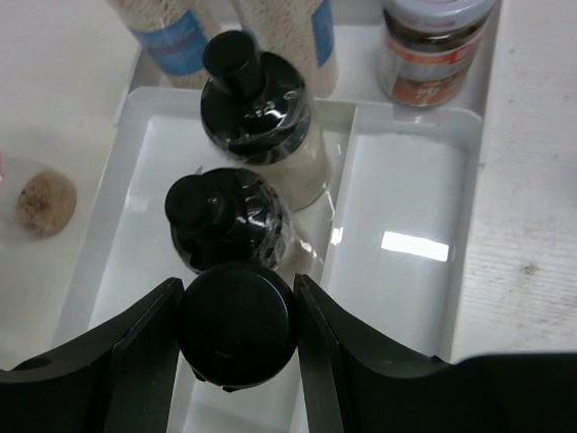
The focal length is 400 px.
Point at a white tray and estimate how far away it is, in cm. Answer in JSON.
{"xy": [404, 291], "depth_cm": 26.7}
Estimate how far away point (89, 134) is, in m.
0.38
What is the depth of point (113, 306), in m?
0.33
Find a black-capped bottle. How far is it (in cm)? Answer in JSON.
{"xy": [234, 328], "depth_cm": 12.5}
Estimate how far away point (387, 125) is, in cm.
28.6
